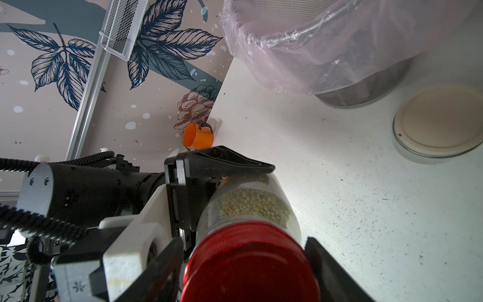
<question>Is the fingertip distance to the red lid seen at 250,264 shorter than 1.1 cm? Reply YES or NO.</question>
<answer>NO</answer>
